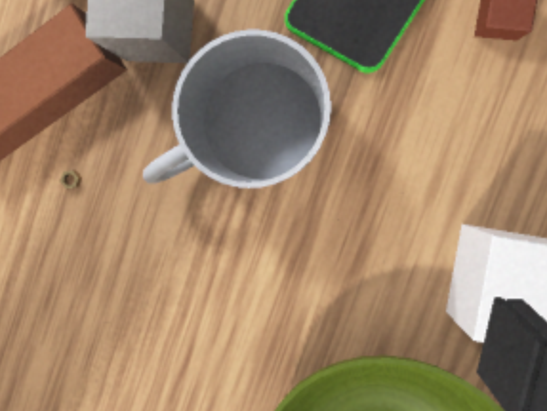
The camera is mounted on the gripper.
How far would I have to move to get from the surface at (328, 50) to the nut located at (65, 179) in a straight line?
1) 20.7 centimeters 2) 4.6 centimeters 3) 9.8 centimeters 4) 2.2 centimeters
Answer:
1) 20.7 centimeters
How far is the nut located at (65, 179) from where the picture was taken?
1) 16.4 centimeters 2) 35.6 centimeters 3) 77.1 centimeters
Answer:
2) 35.6 centimeters
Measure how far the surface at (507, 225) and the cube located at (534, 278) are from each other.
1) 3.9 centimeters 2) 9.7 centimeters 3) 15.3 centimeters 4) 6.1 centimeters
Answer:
4) 6.1 centimeters
